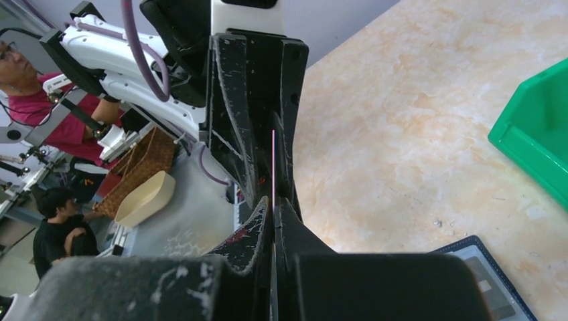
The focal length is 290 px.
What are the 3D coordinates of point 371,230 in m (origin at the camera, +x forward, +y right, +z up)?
(0.367, 0.111, -0.086)

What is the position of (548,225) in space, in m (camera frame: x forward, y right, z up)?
(0.263, 0.243, -0.058)

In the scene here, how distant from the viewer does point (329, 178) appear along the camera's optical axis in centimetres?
46.3

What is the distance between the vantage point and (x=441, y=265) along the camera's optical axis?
0.033 meters

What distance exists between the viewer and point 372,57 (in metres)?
0.585

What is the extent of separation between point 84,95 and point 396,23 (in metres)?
0.736

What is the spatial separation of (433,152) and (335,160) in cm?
15.1

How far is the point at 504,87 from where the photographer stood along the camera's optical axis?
36.9 centimetres

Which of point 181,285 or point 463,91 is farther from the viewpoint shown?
point 463,91

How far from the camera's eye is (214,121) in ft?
0.766

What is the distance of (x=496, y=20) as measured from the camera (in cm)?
44.1

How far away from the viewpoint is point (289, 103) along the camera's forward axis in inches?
8.61

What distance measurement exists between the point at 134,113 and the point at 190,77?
0.753 m

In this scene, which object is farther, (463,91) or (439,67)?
(439,67)

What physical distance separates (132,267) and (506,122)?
35.6cm

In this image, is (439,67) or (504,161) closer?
(504,161)

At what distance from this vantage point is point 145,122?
989mm

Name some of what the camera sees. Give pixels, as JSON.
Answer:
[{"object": "tan-gold card", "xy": [272, 167]}]
